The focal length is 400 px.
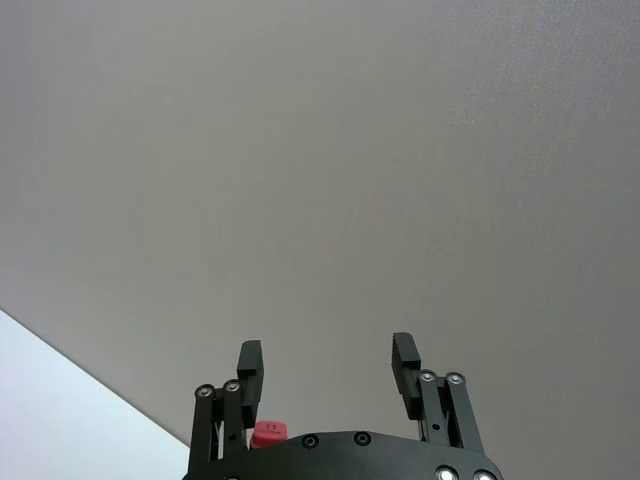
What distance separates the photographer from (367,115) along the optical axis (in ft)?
0.830

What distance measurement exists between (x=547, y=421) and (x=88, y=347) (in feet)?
1.404

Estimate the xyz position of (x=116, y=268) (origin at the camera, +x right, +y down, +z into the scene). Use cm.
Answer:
(-20.2, 2.8, 39.3)

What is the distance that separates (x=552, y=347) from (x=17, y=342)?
51.4 cm

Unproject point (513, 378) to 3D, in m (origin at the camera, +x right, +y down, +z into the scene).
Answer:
(0.109, 0.077, 0.218)

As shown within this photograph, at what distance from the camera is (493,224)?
219mm

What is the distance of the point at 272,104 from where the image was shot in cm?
29.0

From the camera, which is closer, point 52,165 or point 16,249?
point 52,165

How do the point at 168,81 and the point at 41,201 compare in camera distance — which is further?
the point at 41,201

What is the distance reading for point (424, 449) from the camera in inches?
3.98

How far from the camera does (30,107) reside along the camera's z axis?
0.448 m

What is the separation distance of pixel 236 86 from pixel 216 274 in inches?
5.95

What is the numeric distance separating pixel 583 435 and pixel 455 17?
0.237m

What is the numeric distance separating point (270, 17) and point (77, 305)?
35.8 cm

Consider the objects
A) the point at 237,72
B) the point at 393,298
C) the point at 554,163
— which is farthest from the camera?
the point at 237,72

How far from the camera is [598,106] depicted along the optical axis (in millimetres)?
192

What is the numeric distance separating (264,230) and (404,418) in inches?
6.40

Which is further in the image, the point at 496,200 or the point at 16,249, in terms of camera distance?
the point at 16,249

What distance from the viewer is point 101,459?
312 millimetres

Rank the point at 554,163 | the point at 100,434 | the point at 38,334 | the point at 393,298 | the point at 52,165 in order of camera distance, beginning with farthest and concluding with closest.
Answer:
the point at 38,334 → the point at 52,165 → the point at 100,434 → the point at 393,298 → the point at 554,163

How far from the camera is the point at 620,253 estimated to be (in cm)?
19.0

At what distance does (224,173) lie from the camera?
316 millimetres

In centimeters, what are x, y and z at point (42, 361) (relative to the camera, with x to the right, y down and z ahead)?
(-29.1, 12.9, 41.4)
